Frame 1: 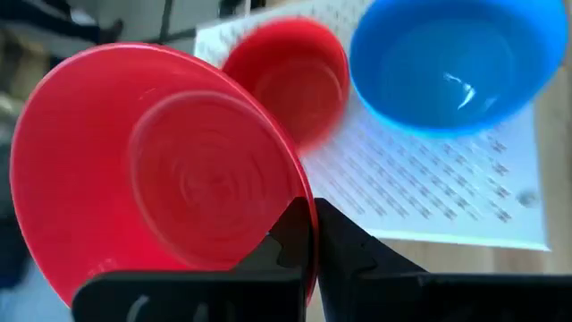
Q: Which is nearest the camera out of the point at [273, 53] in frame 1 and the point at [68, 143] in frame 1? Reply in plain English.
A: When the point at [273, 53] in frame 1 and the point at [68, 143] in frame 1 are compared by distance to the camera, the closer is the point at [68, 143] in frame 1.
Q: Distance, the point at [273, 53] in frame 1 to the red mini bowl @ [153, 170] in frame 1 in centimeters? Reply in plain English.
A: Going straight from the point at [273, 53] in frame 1 to the red mini bowl @ [153, 170] in frame 1 covers 17.3 centimetres.
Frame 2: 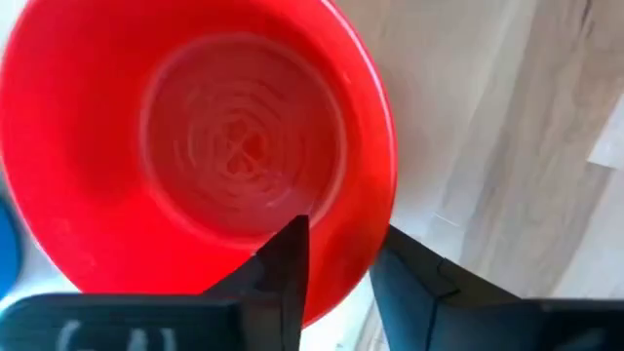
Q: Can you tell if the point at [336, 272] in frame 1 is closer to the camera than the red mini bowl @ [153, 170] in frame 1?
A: Yes.
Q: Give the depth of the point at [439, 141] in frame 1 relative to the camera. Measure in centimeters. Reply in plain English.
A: Seen from the camera, the point at [439, 141] in frame 1 lies at a depth of 21.6 centimetres.
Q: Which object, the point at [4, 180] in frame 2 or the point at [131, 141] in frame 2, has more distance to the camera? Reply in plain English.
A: As for the point at [4, 180] in frame 2 and the point at [131, 141] in frame 2, the farther away is the point at [4, 180] in frame 2.
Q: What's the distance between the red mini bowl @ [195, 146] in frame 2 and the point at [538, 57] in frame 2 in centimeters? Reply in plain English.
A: The distance from the red mini bowl @ [195, 146] in frame 2 to the point at [538, 57] in frame 2 is 13.6 centimetres.
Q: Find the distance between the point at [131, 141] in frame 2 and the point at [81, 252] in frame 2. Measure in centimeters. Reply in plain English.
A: In the real scene, the point at [131, 141] in frame 2 and the point at [81, 252] in frame 2 are separated by 4.5 centimetres, point to point.
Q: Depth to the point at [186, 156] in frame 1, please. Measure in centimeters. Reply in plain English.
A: Along the camera's viewing axis, the point at [186, 156] in frame 1 is 14.4 centimetres out.
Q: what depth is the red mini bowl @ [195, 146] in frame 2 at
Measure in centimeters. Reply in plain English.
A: The camera sees the red mini bowl @ [195, 146] in frame 2 at a depth of 13.3 centimetres.
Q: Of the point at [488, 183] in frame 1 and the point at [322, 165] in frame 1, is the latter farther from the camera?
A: Yes.
